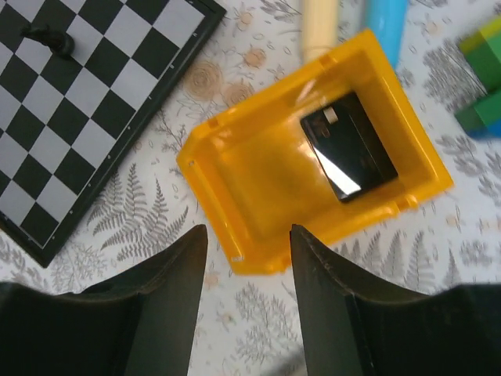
Which one would be bigger if you held them side by side, the orange tray at (249, 164) or the black credit card at (355, 162)? Answer: The orange tray
quick one: does the black credit card at (355, 162) move right or left to get to the orange tray at (249, 164)? Answer: Left
